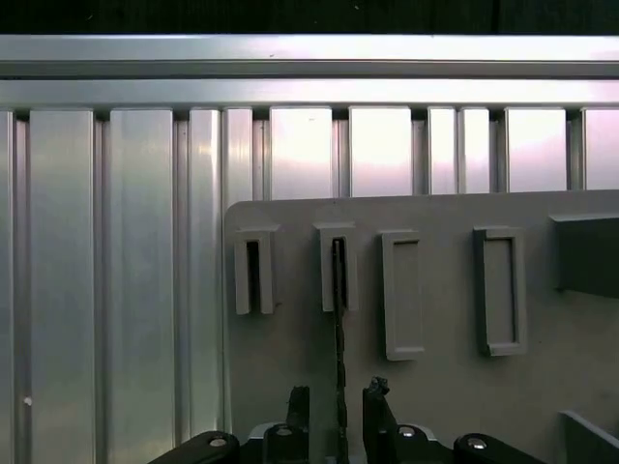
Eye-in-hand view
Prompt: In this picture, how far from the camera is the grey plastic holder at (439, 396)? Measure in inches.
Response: 7.3 in

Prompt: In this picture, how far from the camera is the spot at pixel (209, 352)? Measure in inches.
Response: 7.4 in

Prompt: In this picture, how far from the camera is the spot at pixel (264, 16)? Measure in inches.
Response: 37.8 in

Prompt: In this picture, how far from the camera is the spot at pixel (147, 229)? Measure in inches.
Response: 7.4 in

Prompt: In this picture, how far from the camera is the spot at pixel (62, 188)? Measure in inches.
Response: 7.3 in

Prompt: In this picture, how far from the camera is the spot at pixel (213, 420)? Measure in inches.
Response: 7.4 in

